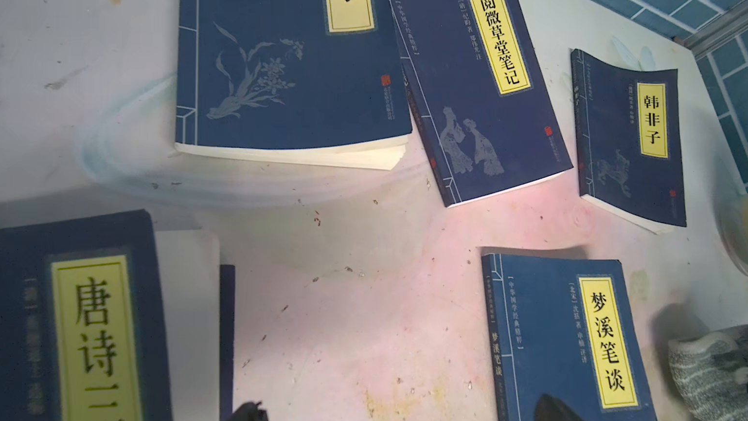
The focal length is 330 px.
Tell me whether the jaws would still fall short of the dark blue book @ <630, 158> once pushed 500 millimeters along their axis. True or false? false
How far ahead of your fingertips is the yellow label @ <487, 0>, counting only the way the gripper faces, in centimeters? In the gripper's forward direction, the gap from the tips to the yellow label @ <487, 0> measures 27.5 centimeters.
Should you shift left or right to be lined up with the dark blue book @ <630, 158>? To reach the dark blue book @ <630, 158>, the hand has to go right.
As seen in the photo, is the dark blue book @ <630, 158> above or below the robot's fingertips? The dark blue book @ <630, 158> appears above the robot's fingertips in the photo.
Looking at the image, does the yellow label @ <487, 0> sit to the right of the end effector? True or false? true
